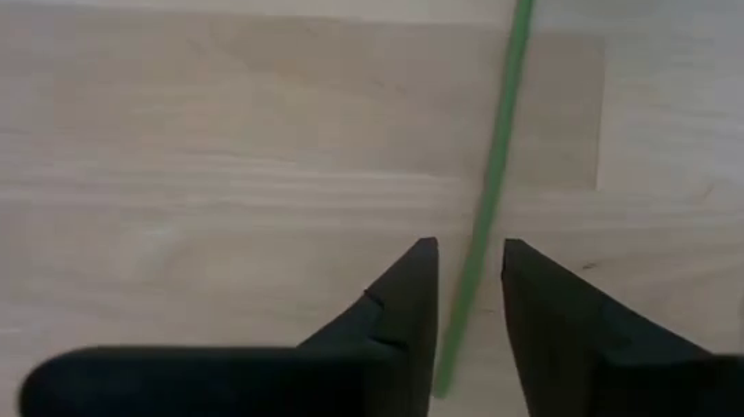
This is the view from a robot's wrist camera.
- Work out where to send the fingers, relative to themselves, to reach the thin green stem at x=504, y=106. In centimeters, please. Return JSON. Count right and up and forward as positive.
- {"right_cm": 1.3, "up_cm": 2.8, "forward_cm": 4.1}
